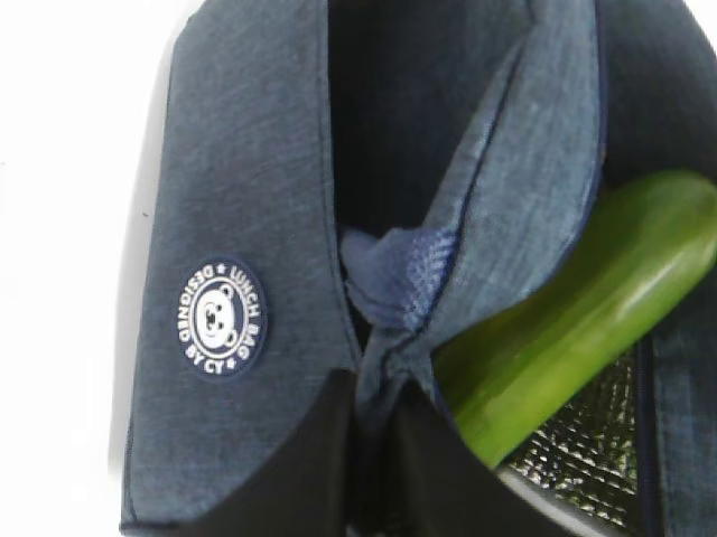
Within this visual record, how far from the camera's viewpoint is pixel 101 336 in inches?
9.30

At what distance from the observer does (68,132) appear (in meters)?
0.247

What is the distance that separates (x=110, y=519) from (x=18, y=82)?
18.8cm

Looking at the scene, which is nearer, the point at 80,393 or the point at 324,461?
the point at 324,461

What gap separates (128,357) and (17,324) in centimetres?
4.4

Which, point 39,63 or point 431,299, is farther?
point 39,63

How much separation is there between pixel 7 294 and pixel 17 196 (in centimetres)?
4.1

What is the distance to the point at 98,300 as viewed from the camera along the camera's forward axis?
238 mm

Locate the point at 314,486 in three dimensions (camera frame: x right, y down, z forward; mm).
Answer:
(-6, 31, 73)

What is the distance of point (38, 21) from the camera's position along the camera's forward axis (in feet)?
0.820

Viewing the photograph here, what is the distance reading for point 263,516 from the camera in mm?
65

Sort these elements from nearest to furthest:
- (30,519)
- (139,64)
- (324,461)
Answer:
(324,461) < (30,519) < (139,64)

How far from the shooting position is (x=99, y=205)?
246 millimetres

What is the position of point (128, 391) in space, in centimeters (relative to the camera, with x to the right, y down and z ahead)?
(-9.9, 6.0, 23.8)

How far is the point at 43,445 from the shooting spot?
0.219m

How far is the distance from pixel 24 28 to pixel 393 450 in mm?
252

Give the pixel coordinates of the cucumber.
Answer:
(583, 303)

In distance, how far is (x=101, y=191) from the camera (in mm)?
248
